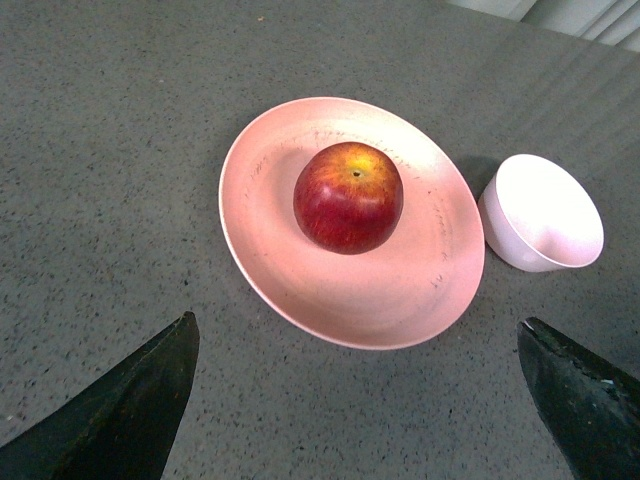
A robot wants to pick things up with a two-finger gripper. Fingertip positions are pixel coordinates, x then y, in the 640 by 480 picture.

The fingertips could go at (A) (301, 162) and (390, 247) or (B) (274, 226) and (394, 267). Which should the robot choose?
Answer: A

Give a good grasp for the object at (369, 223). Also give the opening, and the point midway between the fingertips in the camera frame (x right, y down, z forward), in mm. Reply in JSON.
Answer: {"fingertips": [[296, 167], [399, 237]], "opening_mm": 90, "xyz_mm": [21, -31, 290]}

